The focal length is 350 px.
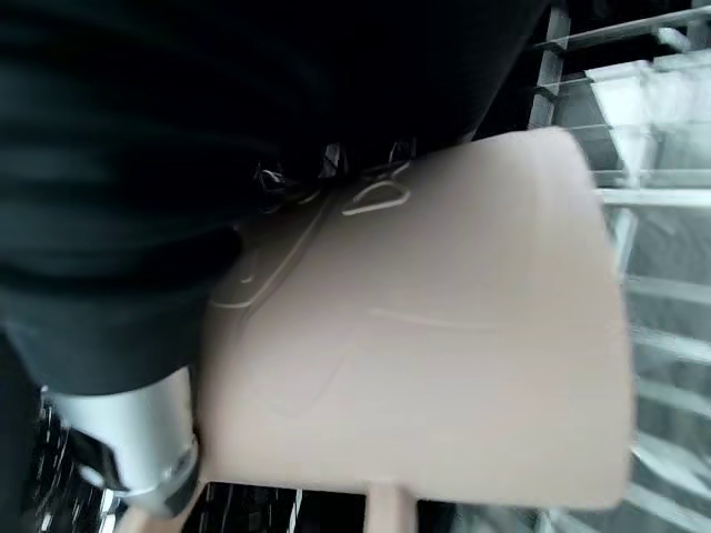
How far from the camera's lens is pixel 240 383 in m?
0.079

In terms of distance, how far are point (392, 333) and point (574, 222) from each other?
0.039 m

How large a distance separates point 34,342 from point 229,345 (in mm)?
33

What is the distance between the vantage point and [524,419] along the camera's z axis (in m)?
0.065

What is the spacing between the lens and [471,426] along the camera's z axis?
0.068 meters

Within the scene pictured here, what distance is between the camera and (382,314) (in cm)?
7.0

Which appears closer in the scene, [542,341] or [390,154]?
[542,341]

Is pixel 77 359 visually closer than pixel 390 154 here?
Yes

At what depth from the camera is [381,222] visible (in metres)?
0.075

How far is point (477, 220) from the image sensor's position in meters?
0.069

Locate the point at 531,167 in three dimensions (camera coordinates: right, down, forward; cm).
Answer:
(3.7, -2.2, 6.6)

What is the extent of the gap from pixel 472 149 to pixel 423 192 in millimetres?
13

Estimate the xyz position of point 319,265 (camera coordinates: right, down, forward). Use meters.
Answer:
(-0.004, -0.004, 0.075)

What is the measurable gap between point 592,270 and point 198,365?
0.081m

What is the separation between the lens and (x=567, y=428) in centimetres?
6.2

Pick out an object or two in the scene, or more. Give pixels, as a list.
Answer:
- cup (444, 332)

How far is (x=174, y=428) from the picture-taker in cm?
7.6
